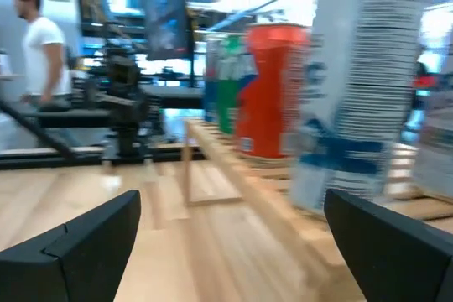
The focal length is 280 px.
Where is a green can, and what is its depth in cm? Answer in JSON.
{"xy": [227, 110], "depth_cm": 33.2}
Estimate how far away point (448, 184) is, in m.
0.189
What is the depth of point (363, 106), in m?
0.147
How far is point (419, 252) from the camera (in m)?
0.065
